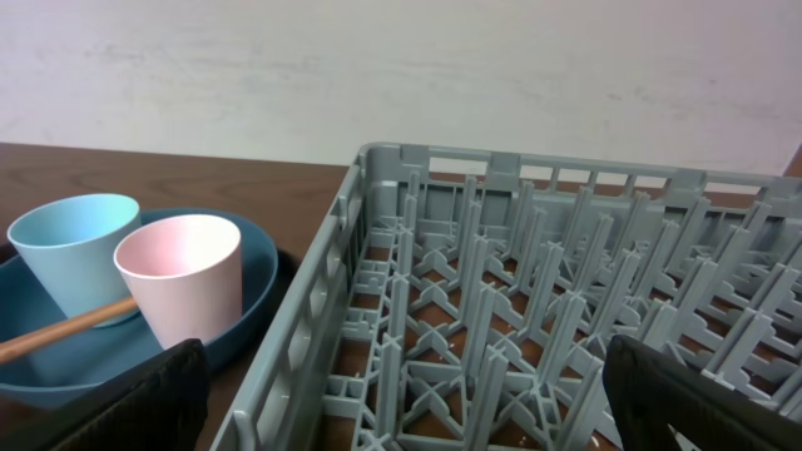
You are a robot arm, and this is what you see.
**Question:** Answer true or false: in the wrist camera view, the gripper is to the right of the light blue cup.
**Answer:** true

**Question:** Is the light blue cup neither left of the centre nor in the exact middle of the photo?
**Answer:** no

